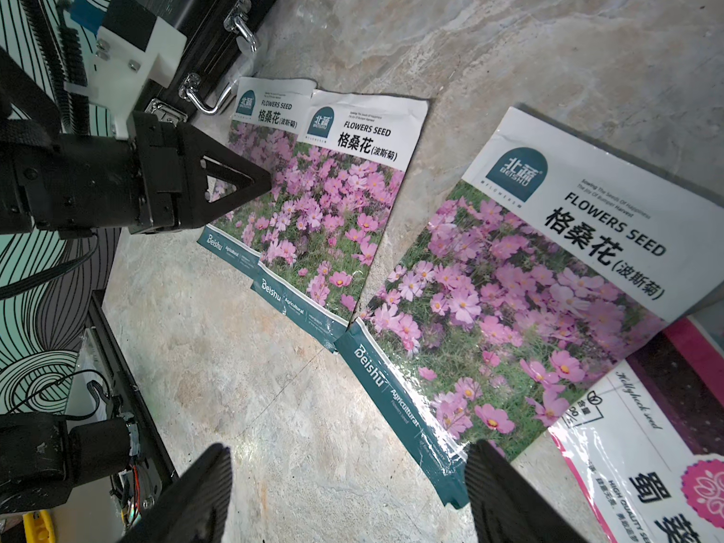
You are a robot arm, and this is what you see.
From the wrist camera, does the magenta hollyhock packet near (686, 463) show up left or right of the gripper? Right.
